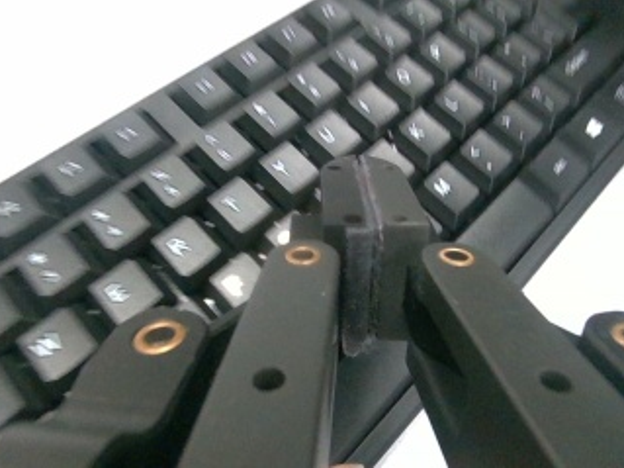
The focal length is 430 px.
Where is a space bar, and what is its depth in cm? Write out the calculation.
Position in the image: (517, 216)
Edge pixels: (487, 210), (527, 244)
Apparent span = sqrt((527 - 487)^2 + (244 - 210)^2) = 52 px
True span ≈ 1.6 cm
Depth = focal length * true span / apparent span = 430 * 1.6 / 52 = 13.2 cm
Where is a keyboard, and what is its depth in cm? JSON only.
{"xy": [47, 259], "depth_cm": 11.0}
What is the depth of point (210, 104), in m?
0.14
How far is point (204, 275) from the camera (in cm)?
11.4
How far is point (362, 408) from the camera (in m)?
0.10
